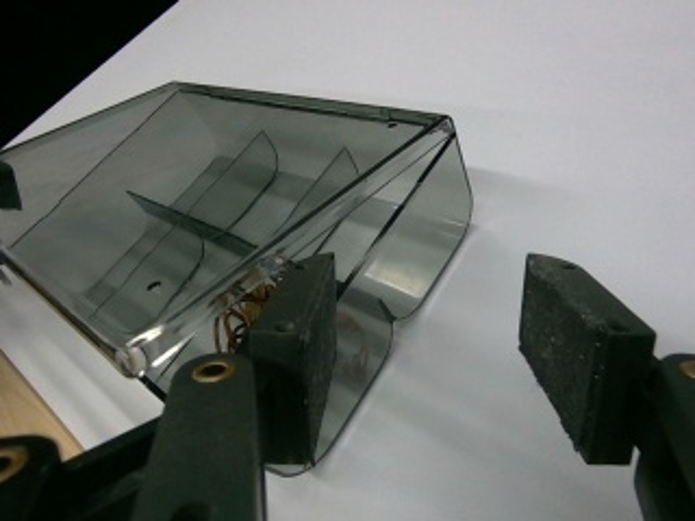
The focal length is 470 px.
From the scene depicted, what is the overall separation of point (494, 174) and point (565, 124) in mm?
40

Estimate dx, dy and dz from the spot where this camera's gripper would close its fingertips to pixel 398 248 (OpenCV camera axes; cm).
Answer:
(-0.2, -1.0, 4.1)

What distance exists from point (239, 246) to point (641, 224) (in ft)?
0.527

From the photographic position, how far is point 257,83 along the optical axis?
34.2 centimetres

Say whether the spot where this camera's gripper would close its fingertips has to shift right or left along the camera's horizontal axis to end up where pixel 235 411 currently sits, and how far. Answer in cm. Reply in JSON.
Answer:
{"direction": "left", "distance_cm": 3.3}

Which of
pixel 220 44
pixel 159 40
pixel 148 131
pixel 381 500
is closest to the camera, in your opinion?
pixel 381 500

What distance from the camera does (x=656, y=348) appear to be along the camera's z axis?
0.437ft

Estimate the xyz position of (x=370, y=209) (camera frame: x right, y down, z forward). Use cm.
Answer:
(1.1, -2.3, 21.6)

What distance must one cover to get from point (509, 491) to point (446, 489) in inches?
0.71

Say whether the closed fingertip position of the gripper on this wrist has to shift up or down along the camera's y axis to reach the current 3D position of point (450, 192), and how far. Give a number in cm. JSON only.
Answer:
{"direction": "up", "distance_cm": 3.1}

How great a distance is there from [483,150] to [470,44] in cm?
9.3

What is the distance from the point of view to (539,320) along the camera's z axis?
0.296 feet

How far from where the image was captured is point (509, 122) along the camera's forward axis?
215 mm

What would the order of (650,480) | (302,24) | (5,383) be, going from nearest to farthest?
(650,480) < (5,383) < (302,24)

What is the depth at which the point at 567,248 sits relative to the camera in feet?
0.540

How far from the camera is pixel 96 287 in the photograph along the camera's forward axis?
264mm

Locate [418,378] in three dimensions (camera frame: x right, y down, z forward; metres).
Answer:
(0.024, 0.040, 0.160)

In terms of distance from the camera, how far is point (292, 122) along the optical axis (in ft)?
0.728

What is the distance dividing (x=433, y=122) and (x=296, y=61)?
209 mm

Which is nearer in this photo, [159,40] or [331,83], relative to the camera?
[331,83]

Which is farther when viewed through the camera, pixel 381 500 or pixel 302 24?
pixel 302 24

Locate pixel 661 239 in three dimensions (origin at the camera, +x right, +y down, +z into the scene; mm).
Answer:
(107, -7, 152)

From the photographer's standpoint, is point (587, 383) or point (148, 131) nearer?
point (587, 383)

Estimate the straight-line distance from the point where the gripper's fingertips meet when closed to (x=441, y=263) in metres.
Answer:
0.070

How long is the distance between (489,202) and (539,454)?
10.1 cm

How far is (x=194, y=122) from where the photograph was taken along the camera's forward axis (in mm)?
279

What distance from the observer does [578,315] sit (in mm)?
73
